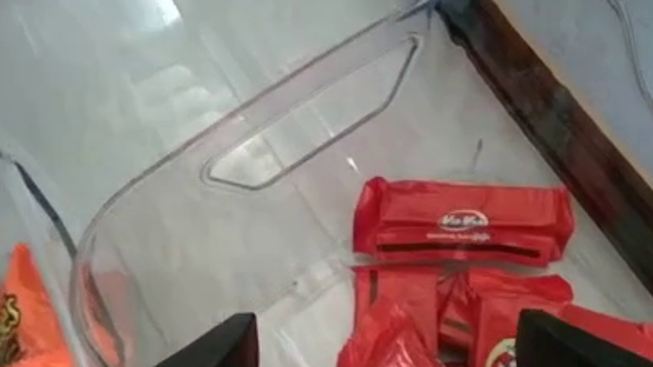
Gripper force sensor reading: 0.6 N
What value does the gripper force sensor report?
The gripper force sensor reports 0.6 N.

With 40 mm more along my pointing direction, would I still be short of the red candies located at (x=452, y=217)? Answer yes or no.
yes

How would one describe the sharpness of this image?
The image is somewhat soft and lacks fine detail.

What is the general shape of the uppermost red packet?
Roughly rectangular

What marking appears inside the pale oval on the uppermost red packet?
A logo with lettering

